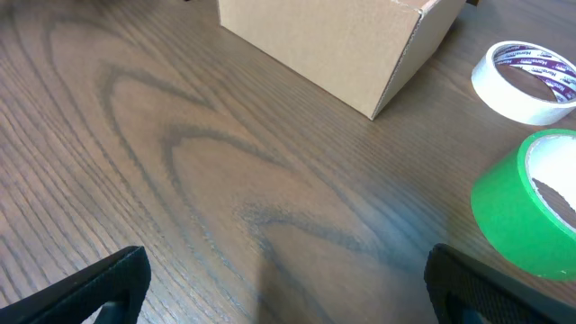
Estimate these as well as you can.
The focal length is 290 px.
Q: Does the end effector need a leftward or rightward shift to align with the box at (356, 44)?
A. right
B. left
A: A
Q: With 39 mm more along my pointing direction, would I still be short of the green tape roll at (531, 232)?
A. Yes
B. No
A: A
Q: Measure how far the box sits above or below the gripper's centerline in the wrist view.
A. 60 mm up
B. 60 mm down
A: A
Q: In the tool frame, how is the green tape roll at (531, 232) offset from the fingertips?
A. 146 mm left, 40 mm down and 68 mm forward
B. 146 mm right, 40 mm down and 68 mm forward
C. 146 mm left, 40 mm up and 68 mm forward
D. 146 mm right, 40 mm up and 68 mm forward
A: B
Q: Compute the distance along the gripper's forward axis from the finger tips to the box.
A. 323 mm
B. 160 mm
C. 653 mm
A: B
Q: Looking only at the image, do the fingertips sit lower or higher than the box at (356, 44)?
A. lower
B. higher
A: A
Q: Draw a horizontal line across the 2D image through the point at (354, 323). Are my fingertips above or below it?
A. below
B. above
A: B
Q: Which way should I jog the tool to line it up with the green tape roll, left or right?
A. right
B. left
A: A
